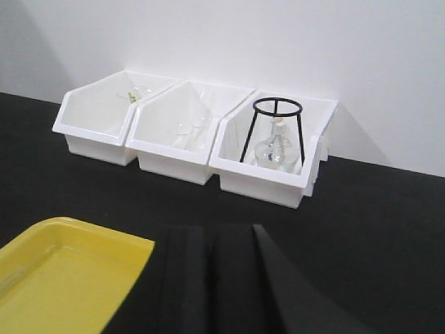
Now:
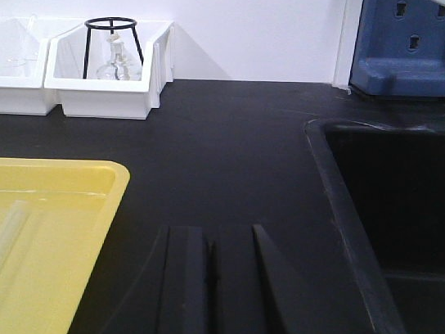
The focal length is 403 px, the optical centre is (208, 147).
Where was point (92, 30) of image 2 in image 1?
[259, 114]
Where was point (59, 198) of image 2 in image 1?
hidden
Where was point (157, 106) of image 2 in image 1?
[310, 194]
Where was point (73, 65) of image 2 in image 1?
[234, 143]
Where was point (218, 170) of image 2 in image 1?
[373, 302]
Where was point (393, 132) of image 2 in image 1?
out of view
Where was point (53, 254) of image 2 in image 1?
out of view
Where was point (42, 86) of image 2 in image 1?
[206, 164]
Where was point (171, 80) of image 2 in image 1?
[325, 159]
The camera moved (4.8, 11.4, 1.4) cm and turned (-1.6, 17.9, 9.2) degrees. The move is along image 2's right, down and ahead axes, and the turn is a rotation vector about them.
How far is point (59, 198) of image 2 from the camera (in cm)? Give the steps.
Match in image 1: hidden, so can't triangulate
Depth by eye ≈ 43.3 cm
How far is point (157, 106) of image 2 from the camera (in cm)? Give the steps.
Match in image 1: (310, 194)
Lens distortion: small
With the camera's turn undone = (310, 194) rotated by (1.6, -17.9, -9.2) degrees = (187, 175)
Parallax in y = 175 - 106 = 69 px
Pixels from centre = 175 - 147 = 28 px
Depth = (focal length · move down - pixels from centre · move ahead) / parallax = (403 · 11.4 - 28 · 1.4) / 69 = (4594.2 - 39.2) / 69 = 4555 / 69 = 66.0 cm
